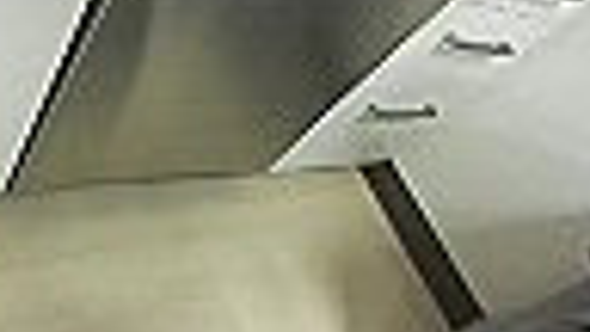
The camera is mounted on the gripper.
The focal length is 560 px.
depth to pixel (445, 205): 152 cm
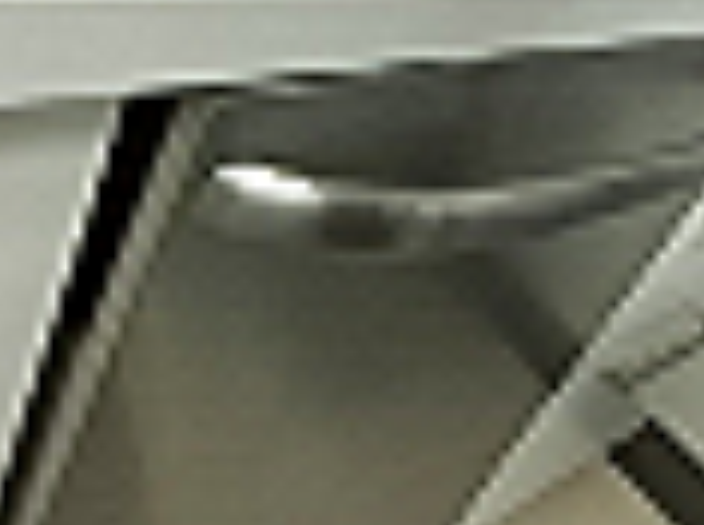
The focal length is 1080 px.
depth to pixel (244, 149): 43 cm
